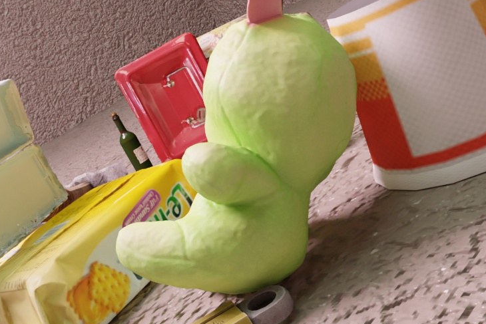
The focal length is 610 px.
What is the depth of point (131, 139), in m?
0.83
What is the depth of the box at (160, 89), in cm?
85.9
